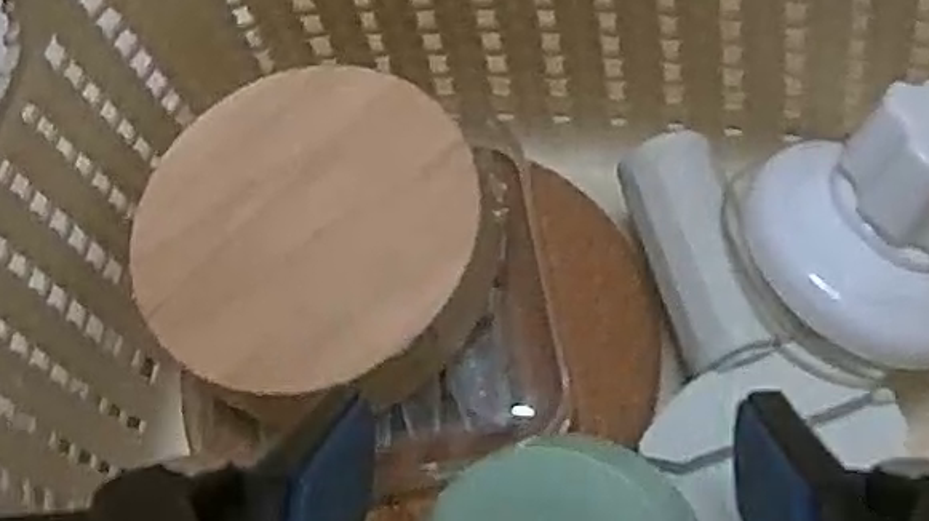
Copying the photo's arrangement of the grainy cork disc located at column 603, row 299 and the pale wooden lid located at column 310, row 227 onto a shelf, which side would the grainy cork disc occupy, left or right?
right
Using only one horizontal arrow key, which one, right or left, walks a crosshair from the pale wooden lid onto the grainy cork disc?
right
